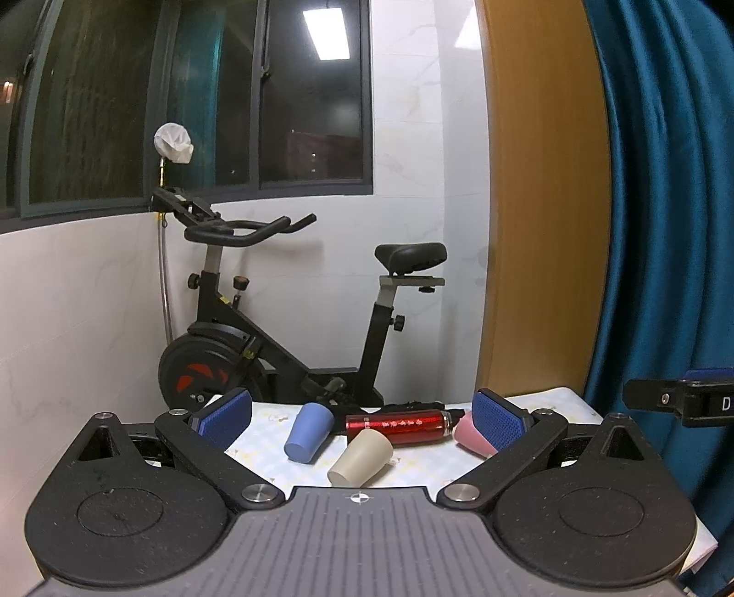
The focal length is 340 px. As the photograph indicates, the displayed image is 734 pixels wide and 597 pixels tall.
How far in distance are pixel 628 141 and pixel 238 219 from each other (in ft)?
4.30

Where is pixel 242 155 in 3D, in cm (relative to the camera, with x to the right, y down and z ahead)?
(-50.6, -64.1, 127.3)

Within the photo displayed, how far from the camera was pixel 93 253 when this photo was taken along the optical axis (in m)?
0.84

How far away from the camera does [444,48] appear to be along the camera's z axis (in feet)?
3.02

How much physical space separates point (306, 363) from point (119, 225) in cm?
92.2

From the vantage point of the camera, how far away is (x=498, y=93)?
0.57 metres

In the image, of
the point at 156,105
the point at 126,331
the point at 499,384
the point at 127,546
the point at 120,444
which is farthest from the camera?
the point at 156,105

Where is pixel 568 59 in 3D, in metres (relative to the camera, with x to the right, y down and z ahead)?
(0.473, -0.575, 0.525)

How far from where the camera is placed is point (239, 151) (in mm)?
1269

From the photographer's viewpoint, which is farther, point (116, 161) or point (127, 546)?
point (116, 161)

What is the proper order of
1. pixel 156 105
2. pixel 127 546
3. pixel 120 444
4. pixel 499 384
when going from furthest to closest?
pixel 156 105
pixel 499 384
pixel 120 444
pixel 127 546

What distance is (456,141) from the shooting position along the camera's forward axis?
3.170 ft

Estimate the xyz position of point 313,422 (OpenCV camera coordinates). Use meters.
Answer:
(-0.089, 0.200, 0.581)

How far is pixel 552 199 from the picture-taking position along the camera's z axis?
63.6 cm

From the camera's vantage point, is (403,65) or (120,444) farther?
(403,65)

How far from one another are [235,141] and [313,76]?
0.42 meters

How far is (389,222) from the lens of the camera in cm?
124.9

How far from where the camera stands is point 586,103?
1.829ft

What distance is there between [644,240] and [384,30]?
3.774 ft

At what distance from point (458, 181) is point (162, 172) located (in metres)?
1.18

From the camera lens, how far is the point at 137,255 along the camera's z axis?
1.09 meters

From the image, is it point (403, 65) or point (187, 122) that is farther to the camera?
point (187, 122)

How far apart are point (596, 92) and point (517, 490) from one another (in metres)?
0.89
